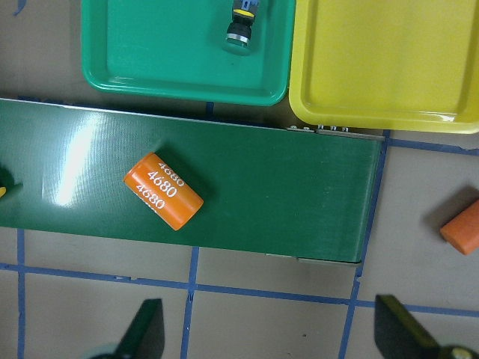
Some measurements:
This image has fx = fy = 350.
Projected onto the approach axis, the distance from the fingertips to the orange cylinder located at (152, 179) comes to 8.9 in.
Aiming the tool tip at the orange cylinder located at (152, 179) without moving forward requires 4.3 in left and 1.3 in up.
